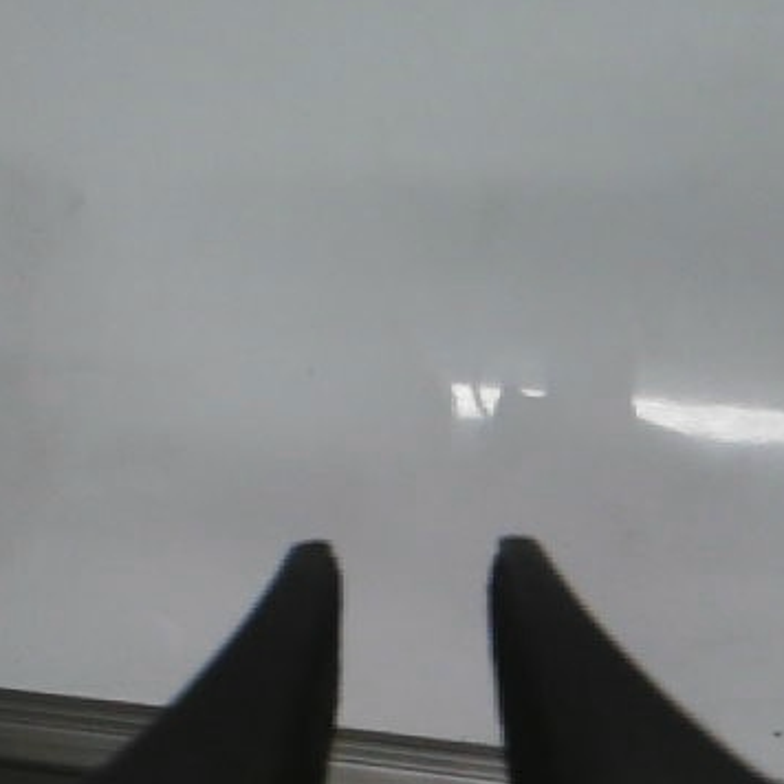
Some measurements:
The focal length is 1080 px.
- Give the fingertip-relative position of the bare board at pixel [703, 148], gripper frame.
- It needs 7.1 cm to the right, 1.7 cm up and 16.9 cm forward.
